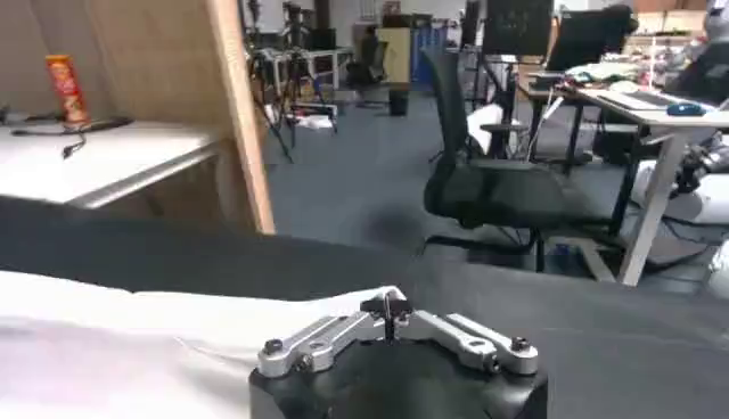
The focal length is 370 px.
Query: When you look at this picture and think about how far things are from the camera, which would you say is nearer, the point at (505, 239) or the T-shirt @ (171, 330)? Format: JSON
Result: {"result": "T-shirt @ (171, 330)"}
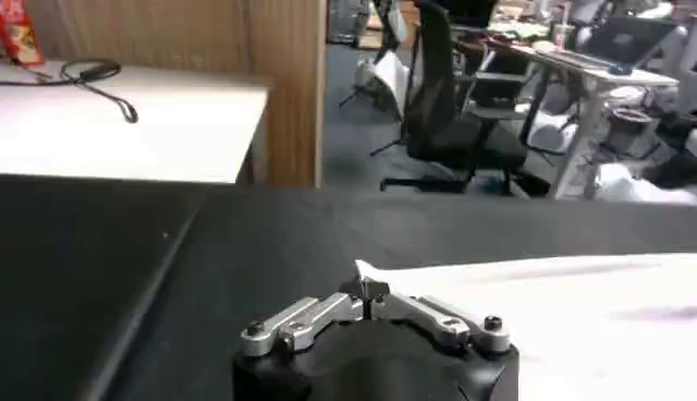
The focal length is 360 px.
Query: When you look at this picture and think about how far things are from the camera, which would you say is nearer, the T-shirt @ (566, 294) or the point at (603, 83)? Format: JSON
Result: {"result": "T-shirt @ (566, 294)"}
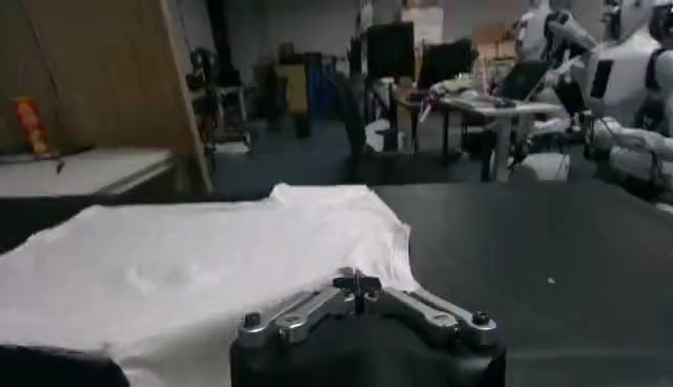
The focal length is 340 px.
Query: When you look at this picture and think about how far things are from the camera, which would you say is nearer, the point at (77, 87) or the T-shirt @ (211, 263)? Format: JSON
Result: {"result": "T-shirt @ (211, 263)"}
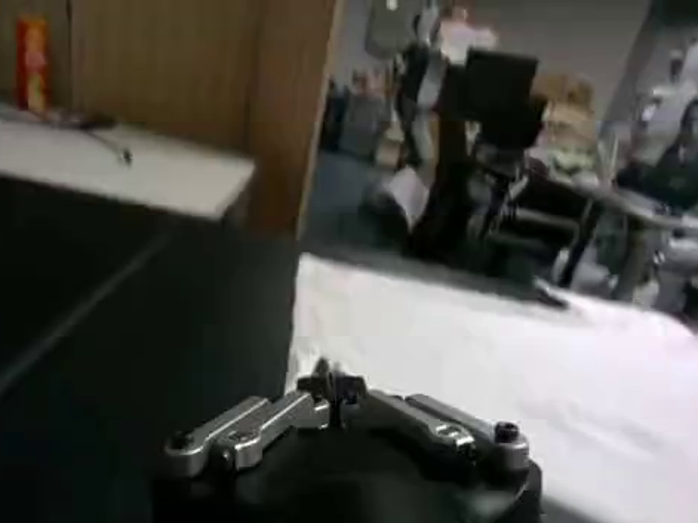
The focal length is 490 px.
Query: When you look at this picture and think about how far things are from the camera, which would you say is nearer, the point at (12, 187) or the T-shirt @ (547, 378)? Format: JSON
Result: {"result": "T-shirt @ (547, 378)"}
